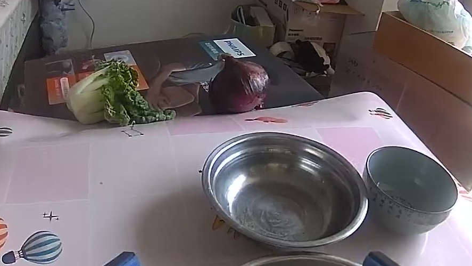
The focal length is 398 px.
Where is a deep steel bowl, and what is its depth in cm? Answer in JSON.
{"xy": [285, 188], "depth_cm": 44.5}
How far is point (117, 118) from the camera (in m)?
0.54
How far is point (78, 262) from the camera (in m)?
0.34
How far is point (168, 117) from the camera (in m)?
0.59
